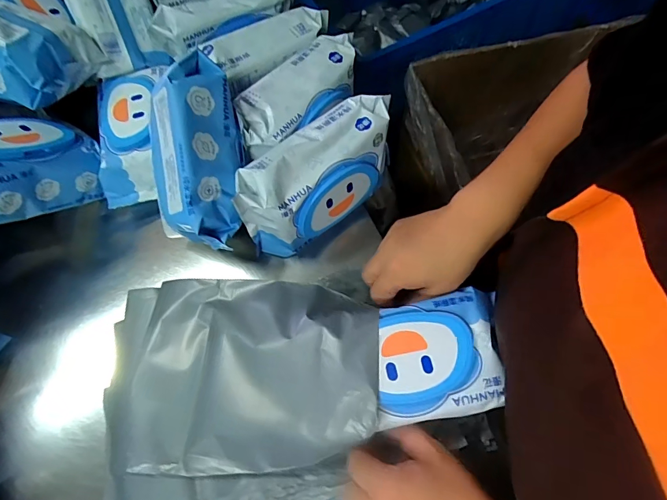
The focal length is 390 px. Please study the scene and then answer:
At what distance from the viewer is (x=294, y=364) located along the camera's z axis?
33.2cm

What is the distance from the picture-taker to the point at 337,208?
1.420 ft

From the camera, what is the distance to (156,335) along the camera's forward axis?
39.6 cm

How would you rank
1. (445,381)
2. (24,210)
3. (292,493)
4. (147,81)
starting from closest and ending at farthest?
(445,381)
(292,493)
(24,210)
(147,81)

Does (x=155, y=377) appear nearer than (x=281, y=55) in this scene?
Yes

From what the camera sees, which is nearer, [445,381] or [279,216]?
[445,381]

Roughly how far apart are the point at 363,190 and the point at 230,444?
0.943 ft

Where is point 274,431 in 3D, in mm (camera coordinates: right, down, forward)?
(-51, 155, 333)

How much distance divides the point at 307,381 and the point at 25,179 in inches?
14.41

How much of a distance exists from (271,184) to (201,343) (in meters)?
0.168

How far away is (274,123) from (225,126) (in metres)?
0.052

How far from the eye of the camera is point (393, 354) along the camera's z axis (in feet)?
1.057

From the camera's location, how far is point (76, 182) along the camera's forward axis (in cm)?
46.3

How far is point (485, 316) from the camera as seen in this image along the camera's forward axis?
0.338m

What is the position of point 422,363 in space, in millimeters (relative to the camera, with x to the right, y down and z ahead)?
(73, 93, 319)

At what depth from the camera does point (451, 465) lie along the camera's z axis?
296mm

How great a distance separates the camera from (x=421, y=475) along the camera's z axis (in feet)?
0.945

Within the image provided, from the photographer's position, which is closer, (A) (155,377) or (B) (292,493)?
(B) (292,493)

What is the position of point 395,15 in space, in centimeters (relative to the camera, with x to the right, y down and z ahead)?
(19.5, -74.4, 124.0)

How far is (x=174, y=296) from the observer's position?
1.341 feet

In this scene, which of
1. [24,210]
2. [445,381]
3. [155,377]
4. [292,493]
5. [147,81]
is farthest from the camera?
[147,81]

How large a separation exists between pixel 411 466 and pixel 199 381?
20.2 centimetres

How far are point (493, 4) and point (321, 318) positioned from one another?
3.284 ft
